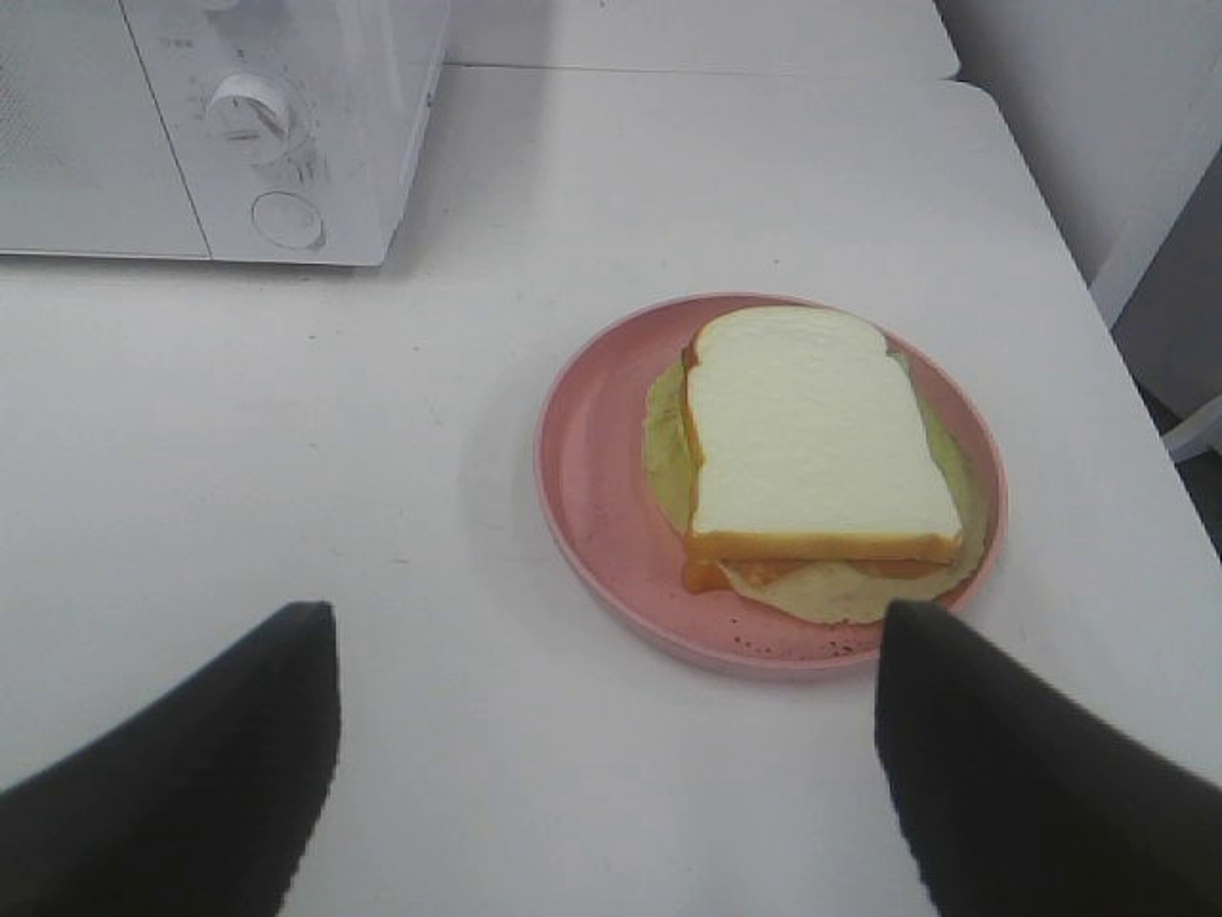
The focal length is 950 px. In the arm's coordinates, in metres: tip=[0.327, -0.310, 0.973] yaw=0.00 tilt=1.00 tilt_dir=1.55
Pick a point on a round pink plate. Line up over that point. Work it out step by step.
Round pink plate: pixel (575, 480)
Spot straight below the gripper: below the picture
Error right in the picture ≈ -0.002 m
Error up in the picture ≈ 0.195 m
Picture right, in the arm's axes = (cos(yaw), sin(yaw)) = (cos(0.00), sin(0.00)) = (1.000, 0.000)
Picture up, in the arm's axes = (-sin(yaw), cos(yaw)) = (0.000, 1.000)
Move = error right × picture right + error up × picture up = -0.002 × (1.000, 0.000) + 0.195 × (0.000, 1.000) = (-0.002, 0.195) m
Target = tip + move = (0.327, -0.310) + (-0.002, 0.195) = (0.325, -0.115) m
Distance to move = √((-0.002)² + 0.195²) = 0.195 m
Already lined up (within 0.02 m)? 0.195 ≥ 0.02, so no
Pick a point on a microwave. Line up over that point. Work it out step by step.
Microwave: pixel (212, 115)
Spot straight below the gripper: below the picture
Error right in the picture ≈ -0.169 m
Error up in the picture ≈ 0.325 m
Picture right, in the arm's axes = (cos(yaw), sin(yaw)) = (cos(0.00), sin(0.00)) = (1.000, 0.000)
Picture up, in the arm's axes = (-sin(yaw), cos(yaw)) = (0.000, 1.000)
Move = error right × picture right + error up × picture up = -0.169 × (1.000, 0.000) + 0.325 × (0.000, 1.000) = (-0.169, 0.325) m
Target = tip + move = (0.327, -0.310) + (-0.169, 0.325) = (0.158, 0.015) m
Distance to move = √((-0.169)² + 0.325²) = 0.366 m
Already lined up (within 0.02 m)? 0.366 ≥ 0.02, so no
